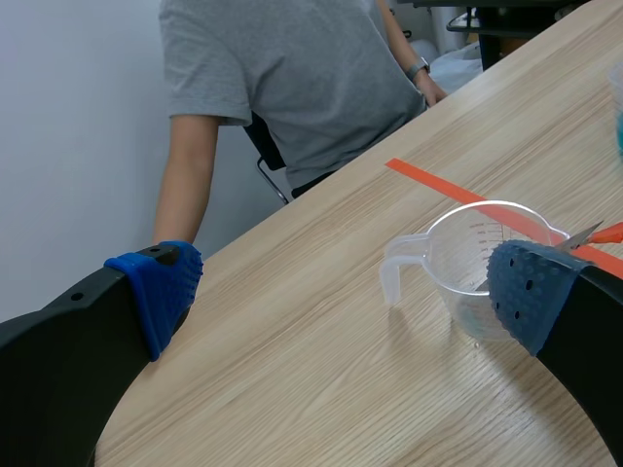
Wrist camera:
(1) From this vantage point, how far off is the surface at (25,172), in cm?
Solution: From the viewpoint of this photo, the surface at (25,172) is 60.4 cm away.
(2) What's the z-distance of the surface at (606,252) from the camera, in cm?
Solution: The camera sees the surface at (606,252) at a depth of 33.1 cm.
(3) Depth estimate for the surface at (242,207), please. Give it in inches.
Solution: The surface at (242,207) sits 41.0 in from the camera.
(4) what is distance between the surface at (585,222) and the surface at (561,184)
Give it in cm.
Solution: The distance separating the surface at (585,222) and the surface at (561,184) is roughly 6.3 cm.
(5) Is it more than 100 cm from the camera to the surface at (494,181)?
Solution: no
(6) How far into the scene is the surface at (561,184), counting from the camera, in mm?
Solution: The z-distance from the camera to the surface at (561,184) is 408 mm.
